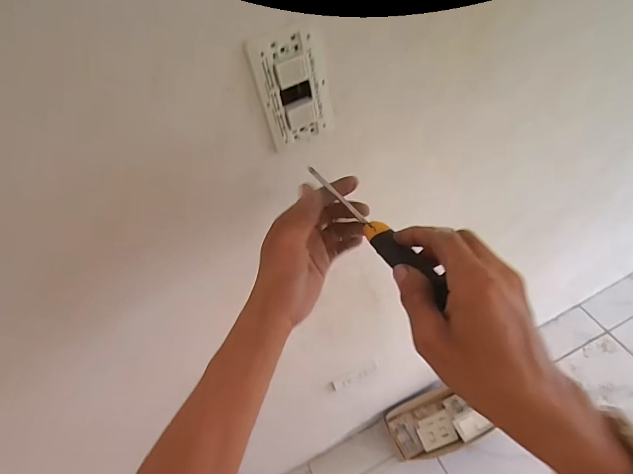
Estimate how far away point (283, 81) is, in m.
0.355
